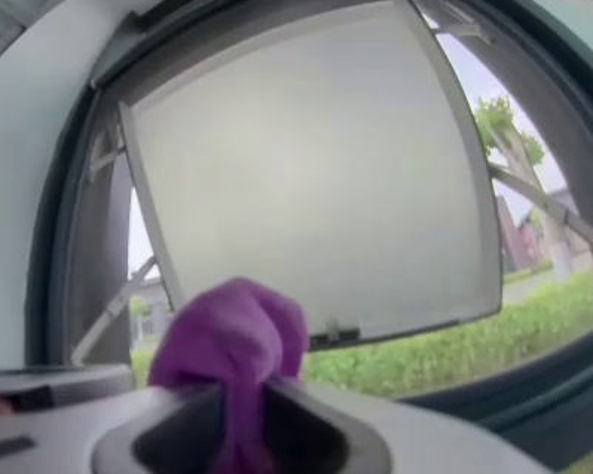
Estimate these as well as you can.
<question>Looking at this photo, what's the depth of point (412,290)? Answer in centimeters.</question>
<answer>Roughly 44.8 cm.</answer>
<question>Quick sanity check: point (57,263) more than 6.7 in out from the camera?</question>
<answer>Yes.</answer>
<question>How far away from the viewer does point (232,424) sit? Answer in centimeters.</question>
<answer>Estimated at 8.3 cm.</answer>
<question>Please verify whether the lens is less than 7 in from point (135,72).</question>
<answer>No.</answer>
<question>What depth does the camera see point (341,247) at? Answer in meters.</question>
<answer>Its depth is about 0.467 m.</answer>
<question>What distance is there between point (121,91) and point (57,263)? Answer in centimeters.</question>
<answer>Roughly 46.8 cm.</answer>
